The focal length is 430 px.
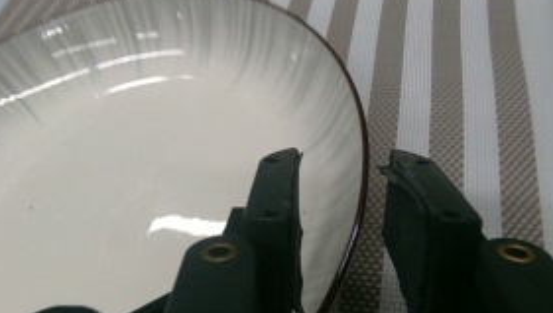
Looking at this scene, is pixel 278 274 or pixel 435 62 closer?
pixel 278 274

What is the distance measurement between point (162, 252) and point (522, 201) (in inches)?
4.42

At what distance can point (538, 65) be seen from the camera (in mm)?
151

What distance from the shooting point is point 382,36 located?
178mm

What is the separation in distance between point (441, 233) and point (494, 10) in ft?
0.470

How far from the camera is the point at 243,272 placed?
2.52 inches

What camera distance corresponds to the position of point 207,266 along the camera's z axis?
0.215 ft

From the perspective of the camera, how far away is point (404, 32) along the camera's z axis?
6.98 inches

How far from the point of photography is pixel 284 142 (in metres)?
0.145

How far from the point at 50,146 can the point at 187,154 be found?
0.216 ft

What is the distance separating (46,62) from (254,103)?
9.2 centimetres

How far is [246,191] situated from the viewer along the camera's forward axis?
5.55 inches

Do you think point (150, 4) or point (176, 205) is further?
point (150, 4)

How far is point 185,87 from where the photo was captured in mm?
177

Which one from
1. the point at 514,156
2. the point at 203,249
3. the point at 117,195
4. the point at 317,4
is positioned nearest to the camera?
the point at 203,249

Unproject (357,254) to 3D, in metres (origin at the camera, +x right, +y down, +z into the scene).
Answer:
(0.023, 0.028, 0.118)

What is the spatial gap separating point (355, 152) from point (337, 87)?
0.028 metres

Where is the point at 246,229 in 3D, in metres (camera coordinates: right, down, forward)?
(-0.005, 0.013, 0.074)

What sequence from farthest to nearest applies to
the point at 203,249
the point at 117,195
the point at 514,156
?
the point at 117,195
the point at 514,156
the point at 203,249

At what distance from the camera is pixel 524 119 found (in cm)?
13.9

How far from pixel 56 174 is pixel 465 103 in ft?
0.524

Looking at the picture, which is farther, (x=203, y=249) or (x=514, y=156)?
(x=514, y=156)

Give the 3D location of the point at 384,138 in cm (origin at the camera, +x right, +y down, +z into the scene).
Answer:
(3.8, -0.6, 14.7)
